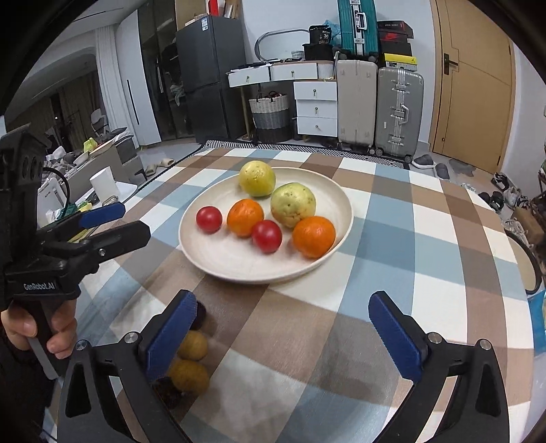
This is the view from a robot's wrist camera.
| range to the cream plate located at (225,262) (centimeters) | 20.6 |
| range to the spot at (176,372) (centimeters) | 10.4 |
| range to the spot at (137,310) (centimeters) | 17.1 |
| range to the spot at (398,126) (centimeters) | 119.8 |
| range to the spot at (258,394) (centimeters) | 11.7 |
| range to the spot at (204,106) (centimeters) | 175.3 |
